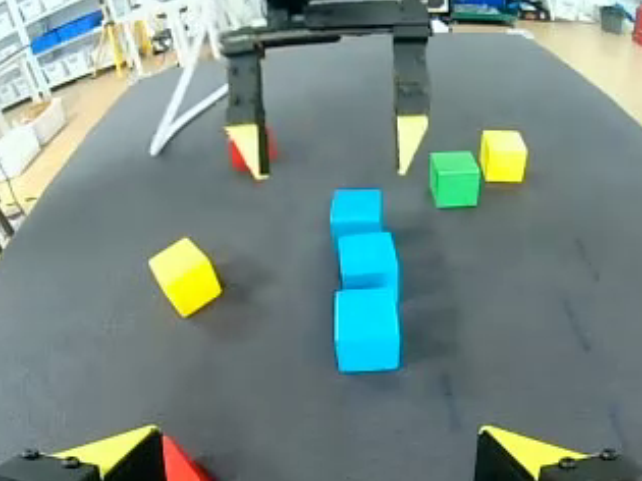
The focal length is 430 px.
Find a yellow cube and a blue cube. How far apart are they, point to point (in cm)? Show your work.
Yellow cube: at (184, 272), depth ≈ 23.9 cm
Blue cube: at (365, 312), depth ≈ 20.3 cm
Offset in the image plane ≈ 10.3 cm
Depth offset = 23.9 - 20.3 = 3.6 cm
Total distance = sqrt(offset in the image plane^2 + depth offset^2) = sqrt(10.3^2 + 3.6^2) = 10.9 cm
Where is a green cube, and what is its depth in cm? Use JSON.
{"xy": [455, 174], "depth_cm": 27.9}
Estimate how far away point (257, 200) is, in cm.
32.9
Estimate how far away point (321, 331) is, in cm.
23.7
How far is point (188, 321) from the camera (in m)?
0.252
